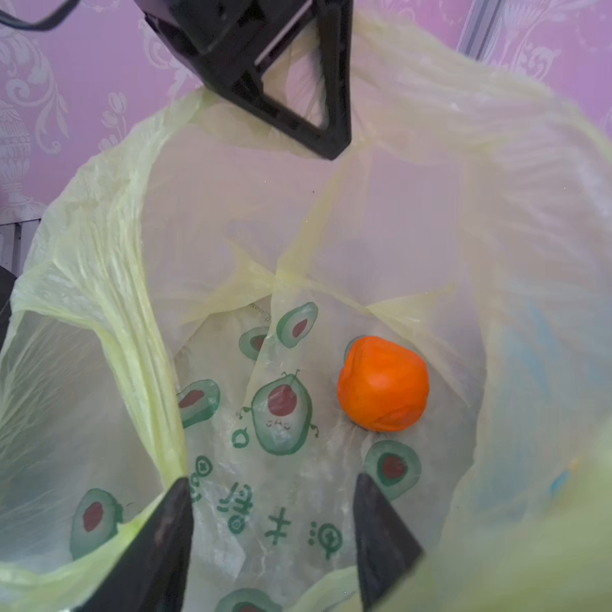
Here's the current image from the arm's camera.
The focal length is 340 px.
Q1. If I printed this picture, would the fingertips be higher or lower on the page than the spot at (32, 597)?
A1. higher

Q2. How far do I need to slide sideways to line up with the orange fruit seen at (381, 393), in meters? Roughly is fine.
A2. 0.09 meters right

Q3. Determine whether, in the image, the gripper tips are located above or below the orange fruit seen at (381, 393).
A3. below

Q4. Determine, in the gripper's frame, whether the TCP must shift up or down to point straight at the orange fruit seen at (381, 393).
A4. down

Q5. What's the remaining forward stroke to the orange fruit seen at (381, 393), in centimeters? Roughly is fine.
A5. approx. 14 centimeters

